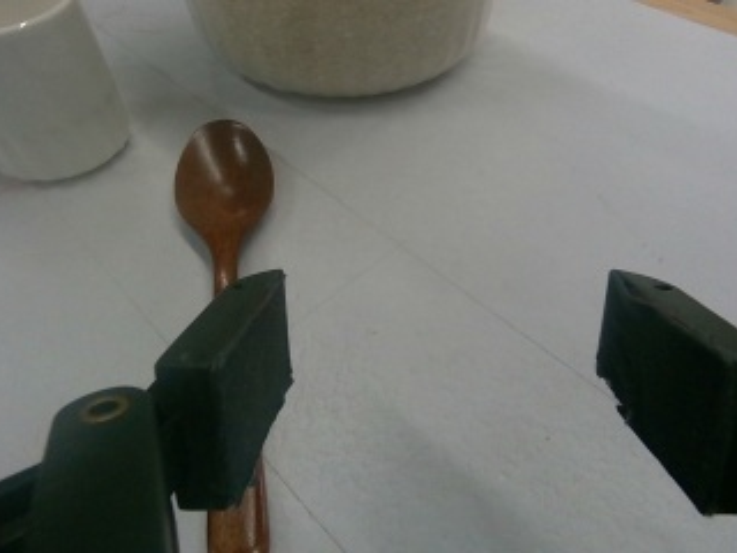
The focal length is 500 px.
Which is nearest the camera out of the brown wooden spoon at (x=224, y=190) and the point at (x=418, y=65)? That's the brown wooden spoon at (x=224, y=190).
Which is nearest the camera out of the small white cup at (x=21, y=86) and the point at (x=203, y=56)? That's the small white cup at (x=21, y=86).
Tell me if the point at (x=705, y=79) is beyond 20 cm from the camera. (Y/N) Y.
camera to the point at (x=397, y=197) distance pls About 22.7 cm from the camera.
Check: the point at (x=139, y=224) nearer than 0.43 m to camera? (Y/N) Y.
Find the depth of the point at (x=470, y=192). 22.8 cm or so.
